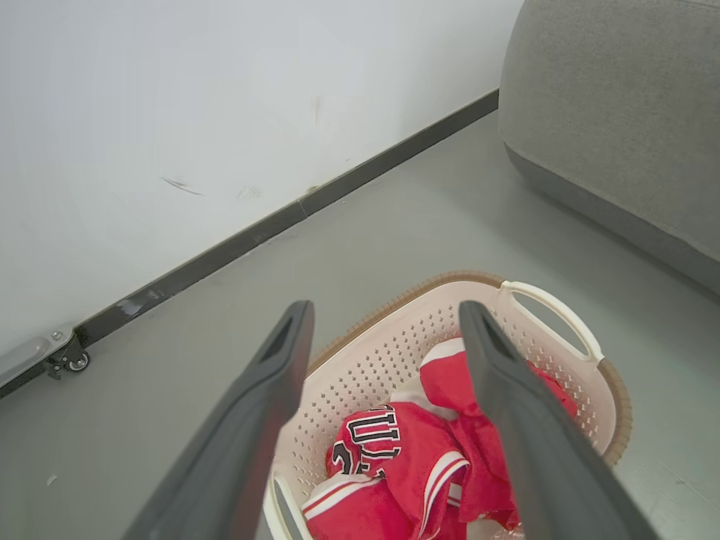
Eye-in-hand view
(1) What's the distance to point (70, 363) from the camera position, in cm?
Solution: 66.3 cm.
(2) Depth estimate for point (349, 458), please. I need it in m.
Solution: 0.378 m.
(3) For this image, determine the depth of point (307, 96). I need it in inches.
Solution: 25.9 in.
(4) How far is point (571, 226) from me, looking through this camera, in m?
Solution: 0.610 m.
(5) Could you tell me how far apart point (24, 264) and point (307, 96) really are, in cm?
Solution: 53.1 cm.
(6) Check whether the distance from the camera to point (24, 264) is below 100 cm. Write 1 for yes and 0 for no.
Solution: 1
